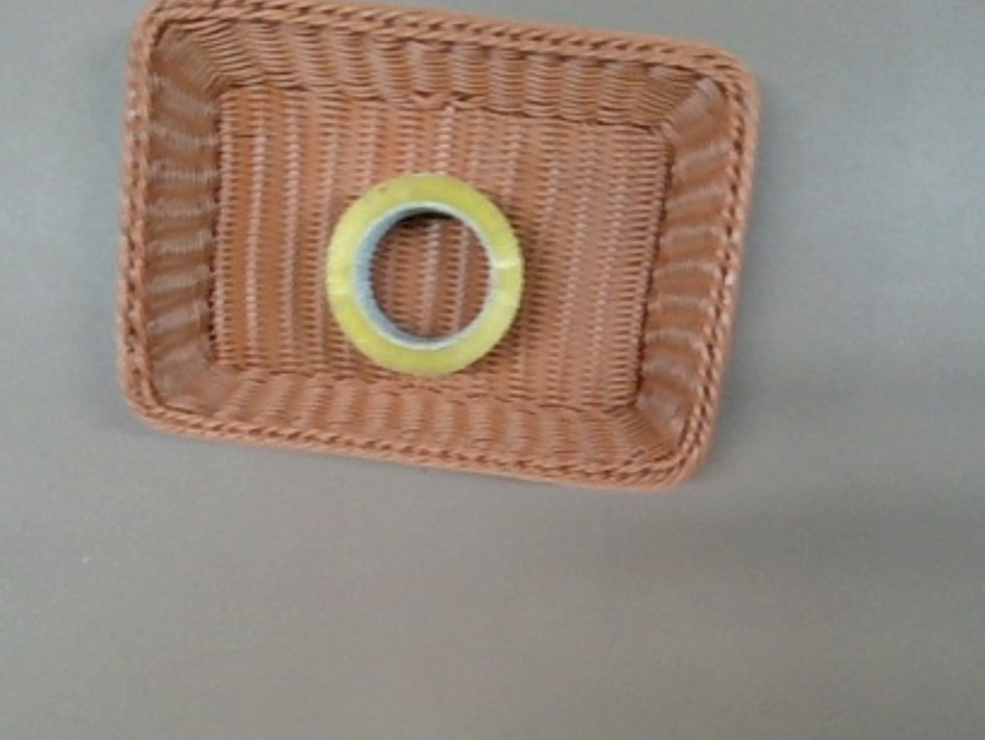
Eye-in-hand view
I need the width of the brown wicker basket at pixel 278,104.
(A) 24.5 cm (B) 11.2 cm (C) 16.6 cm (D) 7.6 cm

(A)

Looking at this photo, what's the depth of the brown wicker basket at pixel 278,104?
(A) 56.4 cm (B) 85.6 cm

(A)

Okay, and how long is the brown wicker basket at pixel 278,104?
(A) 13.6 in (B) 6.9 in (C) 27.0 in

(A)

